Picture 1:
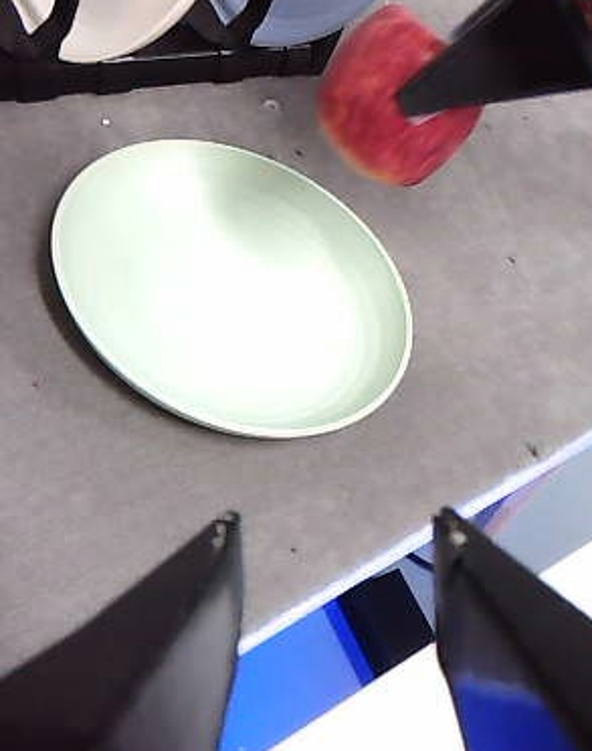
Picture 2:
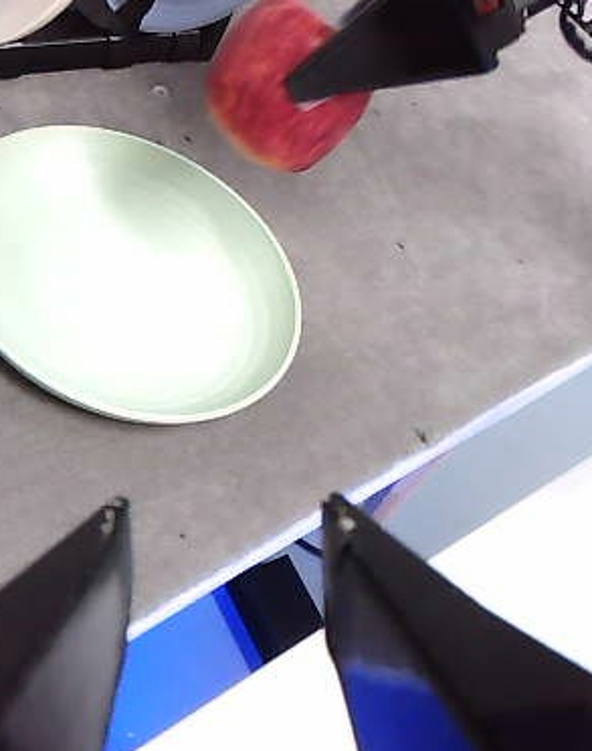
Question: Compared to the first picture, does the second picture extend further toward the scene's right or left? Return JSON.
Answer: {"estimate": "right"}

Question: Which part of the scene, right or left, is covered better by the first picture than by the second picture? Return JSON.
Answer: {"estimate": "left"}

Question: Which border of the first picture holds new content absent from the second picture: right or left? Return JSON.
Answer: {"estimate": "left"}

